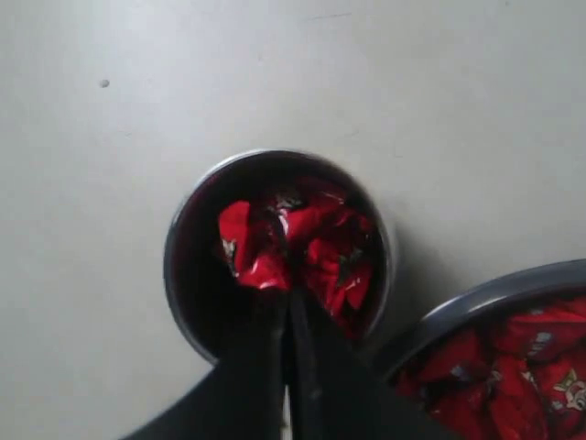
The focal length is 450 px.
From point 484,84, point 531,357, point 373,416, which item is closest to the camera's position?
point 373,416

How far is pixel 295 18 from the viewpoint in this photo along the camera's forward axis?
0.710ft

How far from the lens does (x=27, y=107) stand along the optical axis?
0.242 meters

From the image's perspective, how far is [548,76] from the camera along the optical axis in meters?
0.192

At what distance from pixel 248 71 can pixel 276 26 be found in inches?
1.00

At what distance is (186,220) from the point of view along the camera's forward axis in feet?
0.460

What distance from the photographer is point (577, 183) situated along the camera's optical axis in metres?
0.186

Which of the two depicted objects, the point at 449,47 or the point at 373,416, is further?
the point at 449,47

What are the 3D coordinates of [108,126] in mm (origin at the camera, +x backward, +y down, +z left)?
(-232, -38, 93)

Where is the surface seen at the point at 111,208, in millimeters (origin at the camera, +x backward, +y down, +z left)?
(-228, 4, 90)

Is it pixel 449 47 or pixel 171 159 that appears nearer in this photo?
pixel 449 47

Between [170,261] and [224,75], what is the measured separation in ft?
0.381

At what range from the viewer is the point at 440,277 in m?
0.194

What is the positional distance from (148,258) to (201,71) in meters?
0.096

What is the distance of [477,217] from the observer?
0.193 meters

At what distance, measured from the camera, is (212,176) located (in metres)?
0.139

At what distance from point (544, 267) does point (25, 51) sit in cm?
26.7

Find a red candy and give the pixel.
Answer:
(262, 269)
